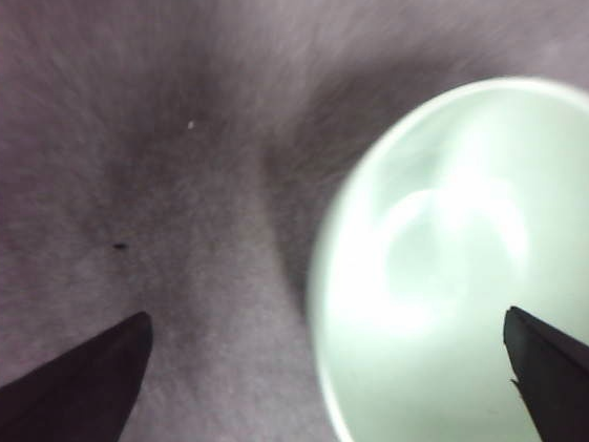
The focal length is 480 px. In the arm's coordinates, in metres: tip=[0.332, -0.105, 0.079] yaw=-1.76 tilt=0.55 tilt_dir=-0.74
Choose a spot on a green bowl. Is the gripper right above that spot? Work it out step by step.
Green bowl: pixel (507, 194)
Going straight down, the gripper lands at: (286, 302)
Error right in the image: about 0.090 m
Error up in the image: about 0.042 m
Image right, in the arm's axes = (cos(yaw), sin(yaw)) = (cos(-1.76), sin(-1.76)) = (-0.188, -0.982)
Image up, in the arm's axes = (-sin(yaw), cos(yaw)) = (0.982, -0.188)
Move = error right * image right + error up * image up = 0.090 * (-0.188, -0.982) + 0.042 * (0.982, -0.188) = (0.024, -0.096) m
Goal = tip + move = (0.332, -0.105) + (0.024, -0.096) = (0.356, -0.201) m
Distance to move = sqrt(0.024^2 + (-0.096)^2) = 0.099 m
Lined up (within 0.02 m)? 0.099 >= 0.02, so no
